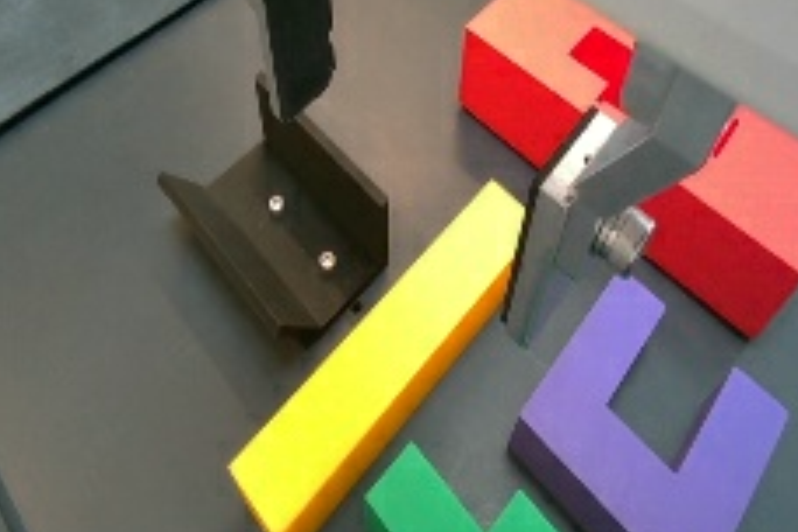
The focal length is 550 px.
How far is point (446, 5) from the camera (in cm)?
47.3
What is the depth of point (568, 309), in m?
0.340
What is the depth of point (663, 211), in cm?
32.8
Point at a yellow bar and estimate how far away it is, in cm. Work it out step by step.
Location: (306, 460)
Edge pixels: (347, 336), (422, 399)
Size in pixels = sqrt((422 - 347)**2 + (399 - 336)**2) = 98 px
Actual size ~ 4.9 cm
Distance from the camera = focal length * actual size / size in pixels = 550 * 4.9 / 98 = 27.5 cm
